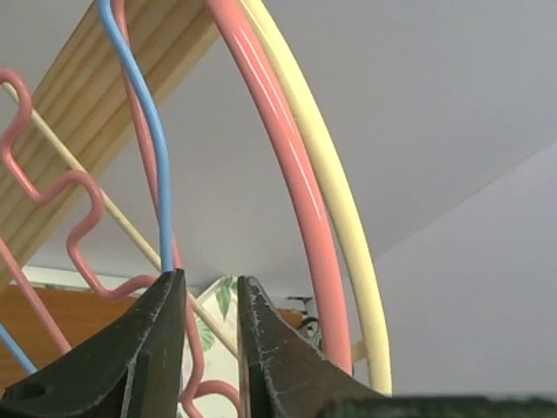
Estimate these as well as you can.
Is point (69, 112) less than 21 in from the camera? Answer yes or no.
yes

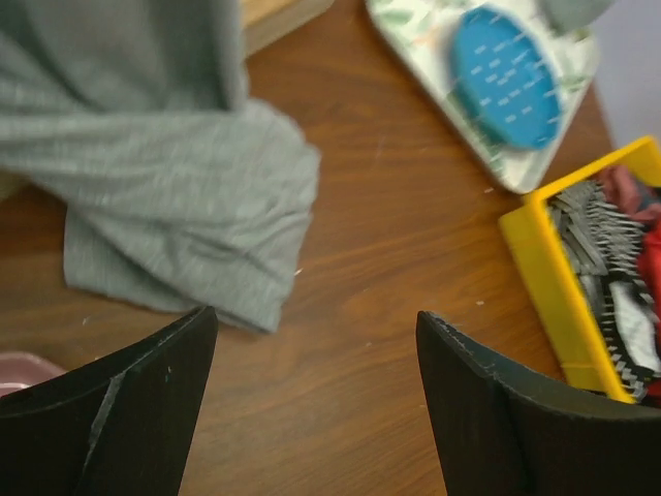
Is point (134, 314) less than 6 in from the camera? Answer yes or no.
no

